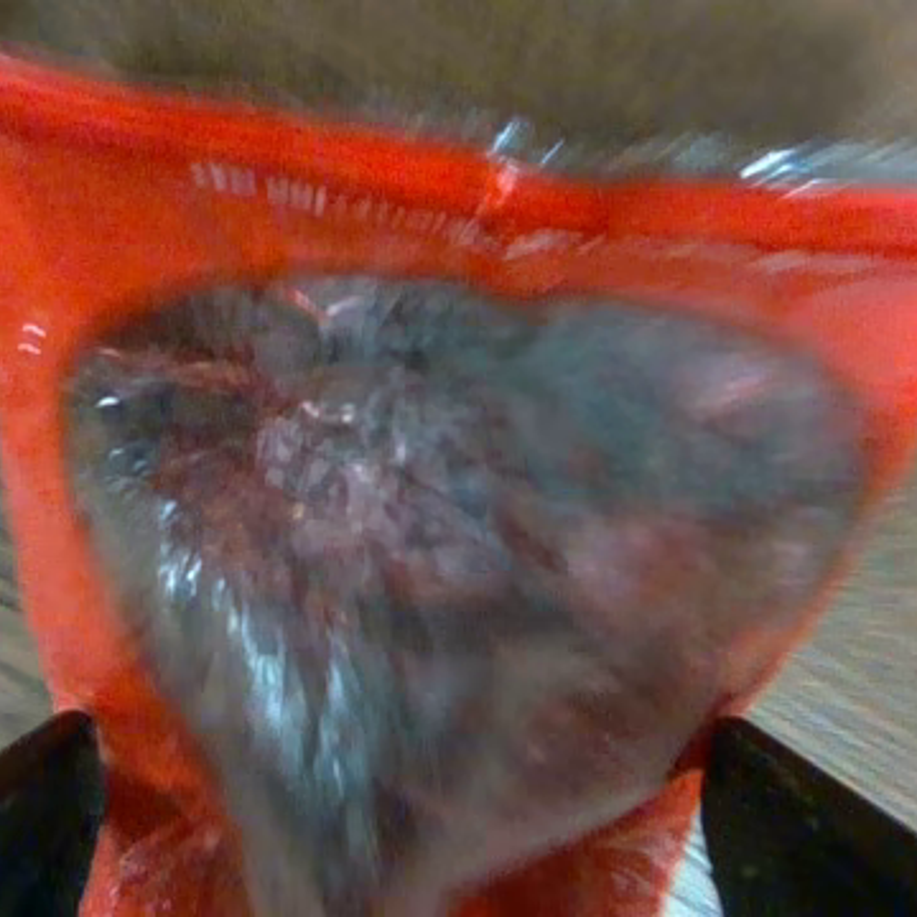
- Say the move that gets the fingers lined up with the red bag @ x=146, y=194.
- 2.9 cm to the left, then 5.9 cm up
- Along the approach direction, how far must the gripper still advance to reach the red bag?
- around 2.7 cm
